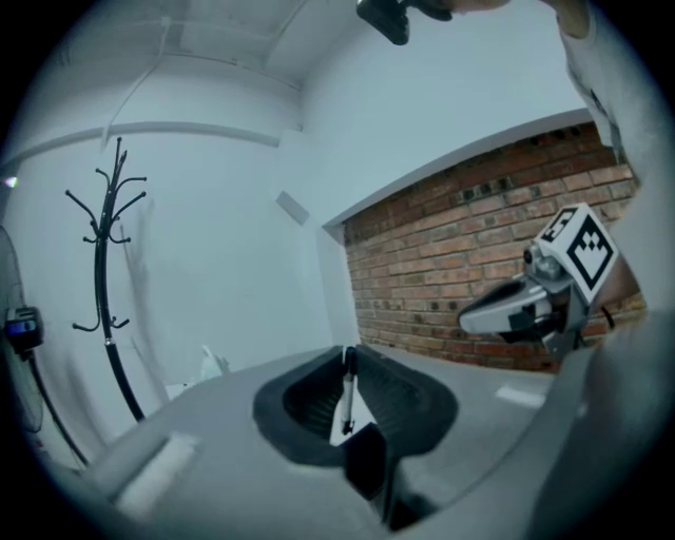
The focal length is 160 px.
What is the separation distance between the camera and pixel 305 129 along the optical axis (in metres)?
0.937

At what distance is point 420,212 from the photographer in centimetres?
60.2

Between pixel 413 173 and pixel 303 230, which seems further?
pixel 303 230

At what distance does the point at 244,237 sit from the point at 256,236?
0.067 metres

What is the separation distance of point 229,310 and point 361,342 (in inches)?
29.63

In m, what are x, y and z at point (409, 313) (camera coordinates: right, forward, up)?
(0.308, 0.679, -0.204)

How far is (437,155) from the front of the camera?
1.306ft

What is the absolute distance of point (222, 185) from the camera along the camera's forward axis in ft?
2.236

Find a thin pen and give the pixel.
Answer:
(345,393)

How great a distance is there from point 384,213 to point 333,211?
0.254 m

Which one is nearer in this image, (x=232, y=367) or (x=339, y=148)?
(x=232, y=367)

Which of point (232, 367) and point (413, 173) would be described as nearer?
point (413, 173)

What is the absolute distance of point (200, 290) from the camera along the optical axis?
0.588 meters

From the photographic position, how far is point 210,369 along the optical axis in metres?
0.270

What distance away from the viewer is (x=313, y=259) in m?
0.882

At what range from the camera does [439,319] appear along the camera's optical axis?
577 mm

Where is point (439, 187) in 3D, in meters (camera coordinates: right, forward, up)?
(0.379, 0.525, 0.320)

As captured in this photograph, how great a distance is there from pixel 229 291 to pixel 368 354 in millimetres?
804
